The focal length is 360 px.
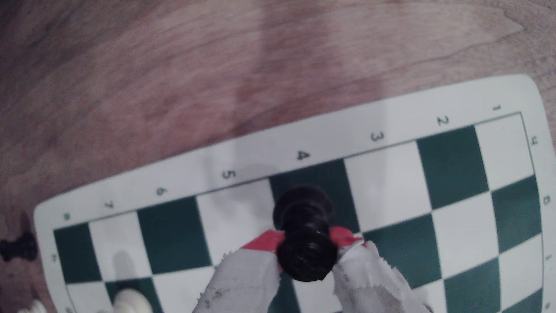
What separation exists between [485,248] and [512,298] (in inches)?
1.71

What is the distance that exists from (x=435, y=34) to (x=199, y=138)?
142 millimetres

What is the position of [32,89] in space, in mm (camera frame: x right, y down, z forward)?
(-195, -56, 191)

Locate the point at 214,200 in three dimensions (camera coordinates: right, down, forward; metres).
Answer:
(-0.038, 0.018, 0.174)

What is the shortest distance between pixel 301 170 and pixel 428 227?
7.0 centimetres

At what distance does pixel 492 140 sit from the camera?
16.7 cm

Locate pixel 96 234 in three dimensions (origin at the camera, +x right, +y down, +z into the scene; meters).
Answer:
(-0.114, 0.042, 0.177)

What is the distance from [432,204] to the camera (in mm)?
167

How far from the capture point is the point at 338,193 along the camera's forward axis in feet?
0.559

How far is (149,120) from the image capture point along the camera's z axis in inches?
7.12

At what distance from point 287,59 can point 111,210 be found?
0.419 ft

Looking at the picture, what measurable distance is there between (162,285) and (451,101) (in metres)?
0.183

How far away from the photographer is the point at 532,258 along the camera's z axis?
159mm

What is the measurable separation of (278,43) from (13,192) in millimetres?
222

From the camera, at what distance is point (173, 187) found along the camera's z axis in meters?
0.176

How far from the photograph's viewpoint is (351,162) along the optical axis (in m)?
0.171

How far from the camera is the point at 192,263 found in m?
0.172

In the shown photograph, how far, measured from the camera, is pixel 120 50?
0.186 metres
